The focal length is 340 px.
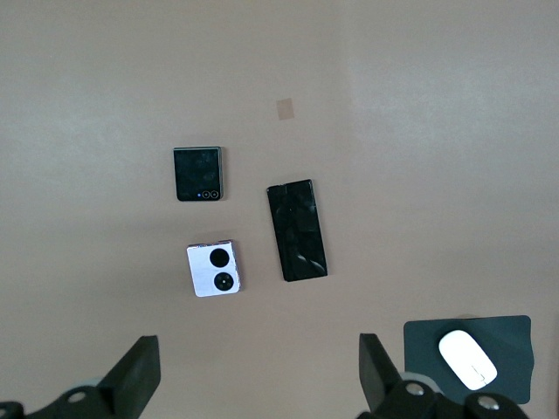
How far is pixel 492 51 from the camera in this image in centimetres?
49.0

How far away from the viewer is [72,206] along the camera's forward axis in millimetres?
554

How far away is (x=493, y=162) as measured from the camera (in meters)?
0.515

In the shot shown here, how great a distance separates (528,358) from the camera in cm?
56.1

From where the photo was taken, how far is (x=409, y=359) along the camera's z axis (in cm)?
57.0

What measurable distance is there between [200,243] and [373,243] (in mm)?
280

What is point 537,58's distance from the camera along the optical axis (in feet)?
1.605

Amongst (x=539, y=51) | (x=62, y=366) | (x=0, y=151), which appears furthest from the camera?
(x=62, y=366)

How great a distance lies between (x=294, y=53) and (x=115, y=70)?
0.276 metres

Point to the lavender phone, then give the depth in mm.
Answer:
[215, 269], 546 mm

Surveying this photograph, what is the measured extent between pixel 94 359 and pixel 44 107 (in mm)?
433

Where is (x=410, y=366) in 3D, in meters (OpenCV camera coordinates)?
(0.218, 0.261, 0.572)

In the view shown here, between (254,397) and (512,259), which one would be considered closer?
(512,259)

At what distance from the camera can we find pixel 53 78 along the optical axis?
0.524 m

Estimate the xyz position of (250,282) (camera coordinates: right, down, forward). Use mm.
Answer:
(-53, 115, 562)

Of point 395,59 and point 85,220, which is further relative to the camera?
point 85,220

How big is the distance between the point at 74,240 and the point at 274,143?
0.372m

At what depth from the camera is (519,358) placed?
56.2 cm
